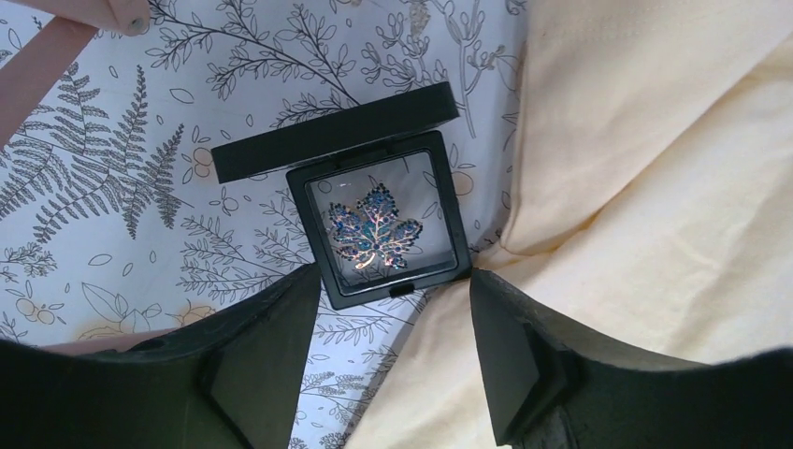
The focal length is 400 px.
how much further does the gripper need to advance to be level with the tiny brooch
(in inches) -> 1.4
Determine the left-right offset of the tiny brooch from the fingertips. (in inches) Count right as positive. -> -0.4
